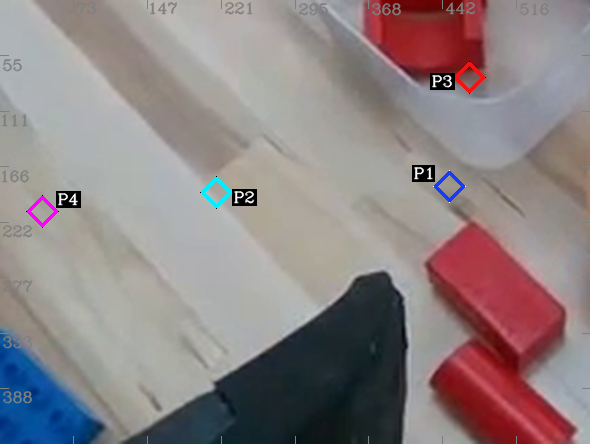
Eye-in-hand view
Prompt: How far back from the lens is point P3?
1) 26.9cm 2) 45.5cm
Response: 2

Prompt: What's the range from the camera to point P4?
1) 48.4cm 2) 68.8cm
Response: 1

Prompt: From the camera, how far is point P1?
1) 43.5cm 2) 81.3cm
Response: 1

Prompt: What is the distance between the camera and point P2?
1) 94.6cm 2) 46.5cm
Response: 2

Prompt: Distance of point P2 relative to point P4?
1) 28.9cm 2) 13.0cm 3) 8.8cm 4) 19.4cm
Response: 3

